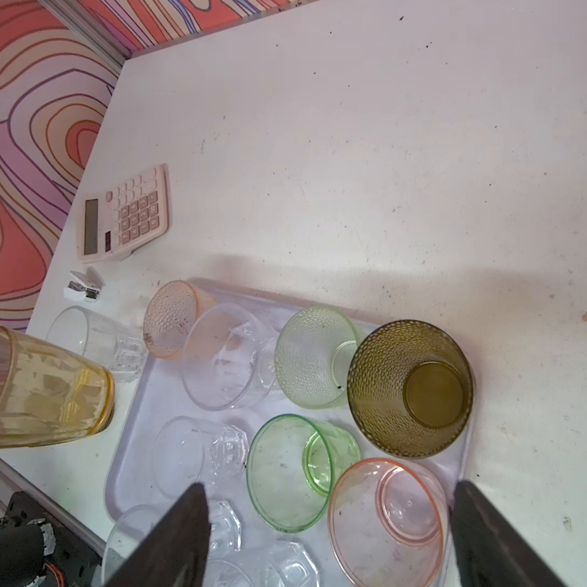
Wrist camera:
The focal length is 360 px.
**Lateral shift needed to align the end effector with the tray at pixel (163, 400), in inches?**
My estimate is 7.5 in left.

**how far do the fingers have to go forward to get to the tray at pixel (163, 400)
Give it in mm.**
Around 279 mm forward.

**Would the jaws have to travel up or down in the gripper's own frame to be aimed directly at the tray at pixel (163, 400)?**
Go down.

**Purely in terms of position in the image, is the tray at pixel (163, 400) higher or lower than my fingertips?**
In the image, the tray at pixel (163, 400) appears higher than the fingertips.

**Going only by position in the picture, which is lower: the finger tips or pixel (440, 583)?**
Pixel (440, 583) is lower in the picture.

